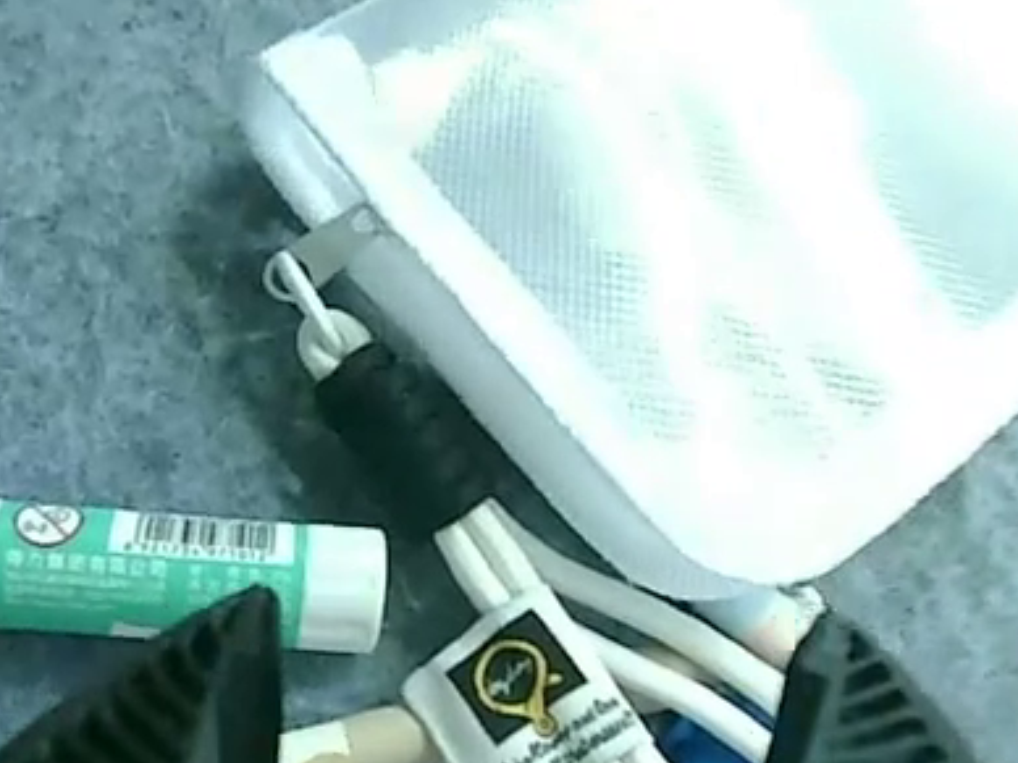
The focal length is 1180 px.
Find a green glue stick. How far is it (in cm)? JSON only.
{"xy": [114, 562], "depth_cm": 17.3}
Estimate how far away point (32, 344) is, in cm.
20.2
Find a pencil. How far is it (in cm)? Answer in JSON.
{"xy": [334, 761], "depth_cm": 17.6}
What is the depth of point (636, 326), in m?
0.210
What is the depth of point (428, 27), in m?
0.227
